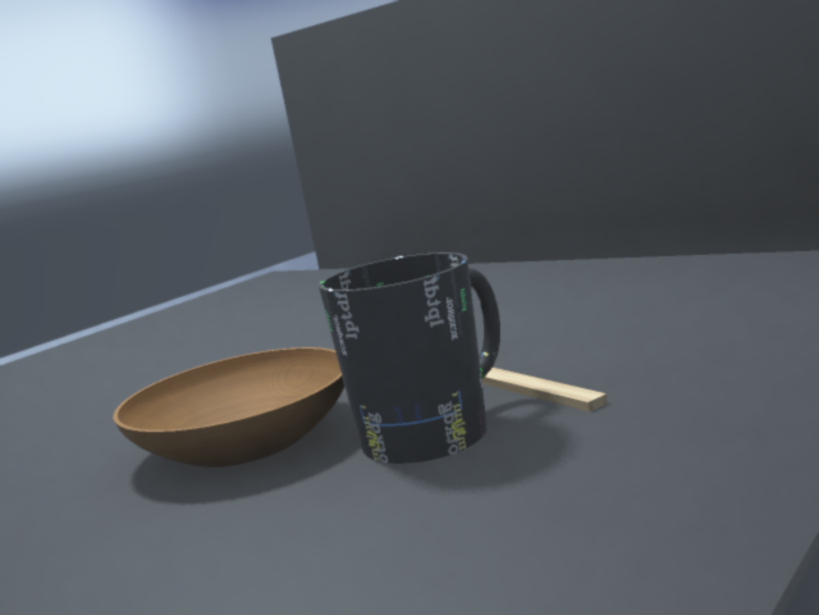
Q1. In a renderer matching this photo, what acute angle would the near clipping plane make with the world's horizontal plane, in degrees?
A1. 77

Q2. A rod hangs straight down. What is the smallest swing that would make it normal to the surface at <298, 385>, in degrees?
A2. 43

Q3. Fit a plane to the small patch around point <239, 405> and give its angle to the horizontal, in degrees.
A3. 36

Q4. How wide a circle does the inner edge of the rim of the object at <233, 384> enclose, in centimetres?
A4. 13.7

